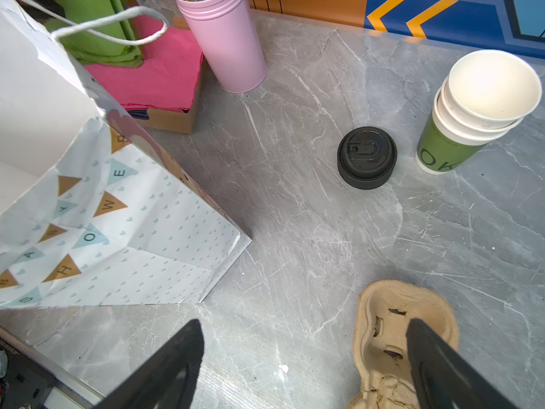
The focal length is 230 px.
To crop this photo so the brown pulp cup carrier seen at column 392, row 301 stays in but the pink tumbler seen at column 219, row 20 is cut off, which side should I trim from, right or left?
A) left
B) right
A
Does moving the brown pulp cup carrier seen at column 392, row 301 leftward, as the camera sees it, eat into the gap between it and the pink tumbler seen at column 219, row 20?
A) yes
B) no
A
